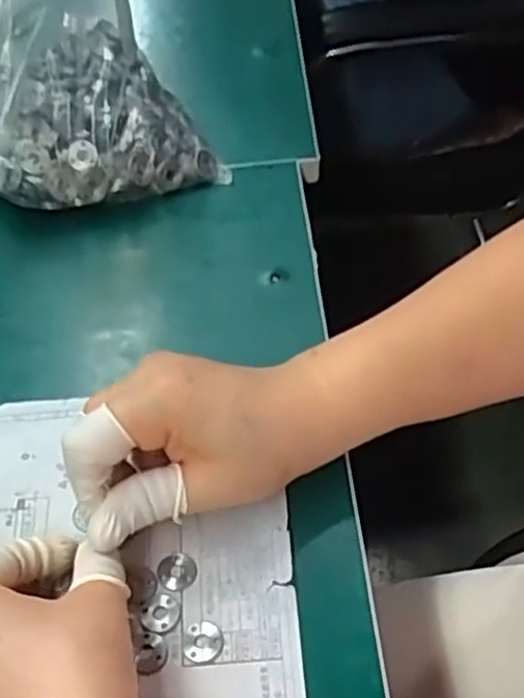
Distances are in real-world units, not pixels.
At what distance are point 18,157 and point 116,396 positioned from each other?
22.1 centimetres

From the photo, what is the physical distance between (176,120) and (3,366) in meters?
0.185

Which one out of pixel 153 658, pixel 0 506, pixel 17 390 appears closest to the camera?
pixel 153 658

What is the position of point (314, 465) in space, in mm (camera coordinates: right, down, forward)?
(22, 51, 317)

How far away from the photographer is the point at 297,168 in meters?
0.488

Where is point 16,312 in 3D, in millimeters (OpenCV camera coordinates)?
(-134, -17, 417)

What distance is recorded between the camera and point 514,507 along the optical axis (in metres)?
1.120

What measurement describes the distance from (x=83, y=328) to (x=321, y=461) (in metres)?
0.165

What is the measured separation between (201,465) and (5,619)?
0.307 ft

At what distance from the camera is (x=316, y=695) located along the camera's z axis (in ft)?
0.905

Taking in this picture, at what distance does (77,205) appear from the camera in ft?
1.484

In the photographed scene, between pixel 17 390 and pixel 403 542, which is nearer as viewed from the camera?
pixel 17 390

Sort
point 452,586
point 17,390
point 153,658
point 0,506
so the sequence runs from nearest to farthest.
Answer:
point 153,658 → point 0,506 → point 17,390 → point 452,586

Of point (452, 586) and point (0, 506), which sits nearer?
point (0, 506)

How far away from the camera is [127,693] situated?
8.78 inches

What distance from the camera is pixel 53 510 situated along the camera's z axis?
335mm

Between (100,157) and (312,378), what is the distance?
0.702ft

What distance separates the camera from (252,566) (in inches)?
12.25

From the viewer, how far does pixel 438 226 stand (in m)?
1.075

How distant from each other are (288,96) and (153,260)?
17.1 centimetres

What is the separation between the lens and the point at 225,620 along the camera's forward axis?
0.298m

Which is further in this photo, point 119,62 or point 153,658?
point 119,62

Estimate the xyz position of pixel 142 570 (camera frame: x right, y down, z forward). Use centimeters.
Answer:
(-5.3, 9.8, 31.4)
